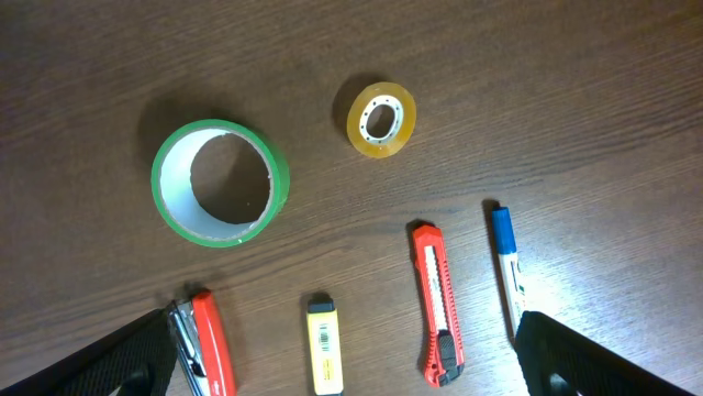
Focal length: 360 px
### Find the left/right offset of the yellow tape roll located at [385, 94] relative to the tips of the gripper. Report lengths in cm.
right by 2.6 centimeters

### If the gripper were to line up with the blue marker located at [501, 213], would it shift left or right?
right

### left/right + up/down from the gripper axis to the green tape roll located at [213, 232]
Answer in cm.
left by 10.1 centimeters, down by 6.2 centimeters

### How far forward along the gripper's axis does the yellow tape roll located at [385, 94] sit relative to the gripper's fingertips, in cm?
20.7 centimeters

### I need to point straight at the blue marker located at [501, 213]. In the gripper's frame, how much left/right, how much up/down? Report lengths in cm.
right by 12.5 centimeters, down by 6.3 centimeters

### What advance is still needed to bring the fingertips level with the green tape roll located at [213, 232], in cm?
15.6 centimeters

